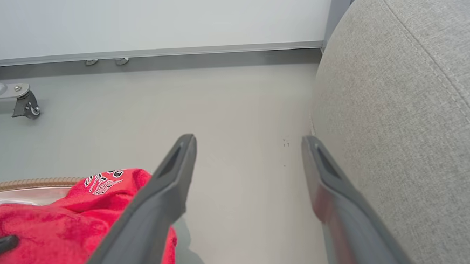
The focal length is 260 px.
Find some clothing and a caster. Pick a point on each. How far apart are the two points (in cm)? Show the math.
Clothing: pixel (101, 192), depth ≈ 31.2 cm
Caster: pixel (27, 109), depth ≈ 63.9 cm
Offset in the image plane ≈ 39.0 cm
Depth offset = 63.9 - 31.2 = 32.7 cm
Straight-line distance = √(offset in the image plane² + depth offset²) = √(39.0² + 32.7²) = 50.9 cm
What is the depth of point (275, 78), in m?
0.715
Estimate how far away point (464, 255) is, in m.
0.148
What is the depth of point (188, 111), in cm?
65.6
